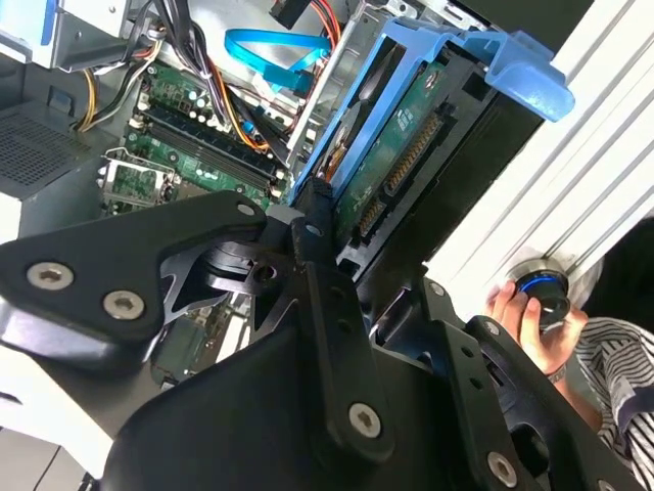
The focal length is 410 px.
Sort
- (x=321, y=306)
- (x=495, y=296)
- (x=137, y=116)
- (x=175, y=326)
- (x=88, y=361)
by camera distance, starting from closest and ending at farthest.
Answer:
(x=88, y=361)
(x=321, y=306)
(x=137, y=116)
(x=175, y=326)
(x=495, y=296)

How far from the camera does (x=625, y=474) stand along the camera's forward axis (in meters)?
0.083

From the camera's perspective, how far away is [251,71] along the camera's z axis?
391mm

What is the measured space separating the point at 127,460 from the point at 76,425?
1.7 centimetres

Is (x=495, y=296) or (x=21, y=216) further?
(x=495, y=296)

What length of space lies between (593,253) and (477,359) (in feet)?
1.562

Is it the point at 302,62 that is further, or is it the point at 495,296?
the point at 495,296

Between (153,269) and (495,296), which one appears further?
(495,296)

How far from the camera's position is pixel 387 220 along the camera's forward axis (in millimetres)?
122

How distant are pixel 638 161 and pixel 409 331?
17.29 inches

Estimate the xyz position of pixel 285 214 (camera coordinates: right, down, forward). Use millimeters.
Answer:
(-12, -9, 127)

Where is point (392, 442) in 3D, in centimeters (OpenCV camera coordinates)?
(1.1, 3.1, 6.2)

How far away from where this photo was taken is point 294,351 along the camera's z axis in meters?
0.078

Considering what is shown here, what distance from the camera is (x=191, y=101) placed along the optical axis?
0.385 metres

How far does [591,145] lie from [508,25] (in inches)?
10.70

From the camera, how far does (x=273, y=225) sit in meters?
0.118

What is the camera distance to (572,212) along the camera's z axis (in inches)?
17.68

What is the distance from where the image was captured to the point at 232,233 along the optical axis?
4.00 inches

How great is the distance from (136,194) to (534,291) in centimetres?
45.9

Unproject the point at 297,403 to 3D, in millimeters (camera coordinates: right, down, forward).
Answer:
(-5, 27, 69)

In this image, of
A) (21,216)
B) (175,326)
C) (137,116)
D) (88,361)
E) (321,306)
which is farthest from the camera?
(175,326)

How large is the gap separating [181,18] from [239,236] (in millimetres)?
228

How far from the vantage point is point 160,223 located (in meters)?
0.089
